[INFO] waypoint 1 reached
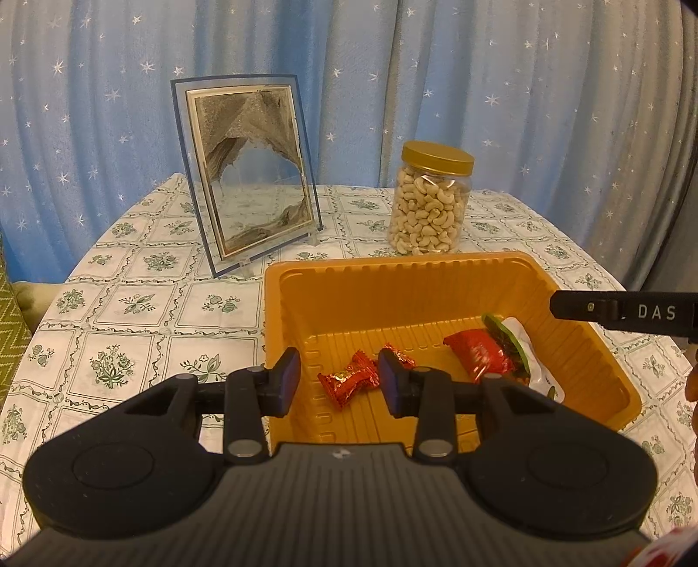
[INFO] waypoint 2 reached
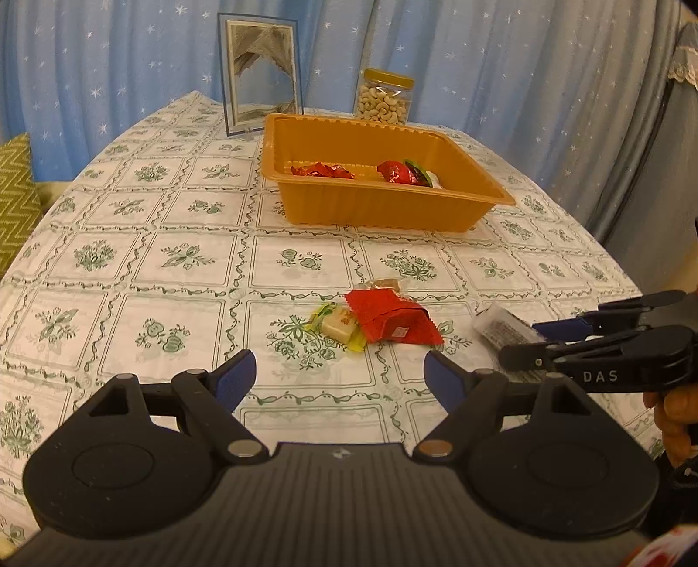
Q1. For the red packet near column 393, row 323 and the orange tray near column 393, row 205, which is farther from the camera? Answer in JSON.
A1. {"result": "orange tray"}

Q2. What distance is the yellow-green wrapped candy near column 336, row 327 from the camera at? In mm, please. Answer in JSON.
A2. {"result_mm": 220}

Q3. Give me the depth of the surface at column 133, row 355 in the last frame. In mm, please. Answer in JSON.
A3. {"result_mm": 182}

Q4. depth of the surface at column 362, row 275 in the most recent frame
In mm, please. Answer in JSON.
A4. {"result_mm": 282}

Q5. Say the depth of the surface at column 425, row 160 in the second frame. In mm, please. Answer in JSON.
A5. {"result_mm": 472}

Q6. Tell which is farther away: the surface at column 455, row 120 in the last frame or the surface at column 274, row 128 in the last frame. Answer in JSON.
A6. {"result": "surface at column 455, row 120 in the last frame"}

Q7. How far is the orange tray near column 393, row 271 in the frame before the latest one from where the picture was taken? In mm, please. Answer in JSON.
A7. {"result_mm": 284}

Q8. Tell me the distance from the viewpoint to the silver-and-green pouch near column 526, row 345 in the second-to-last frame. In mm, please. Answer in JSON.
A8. {"result_mm": 266}

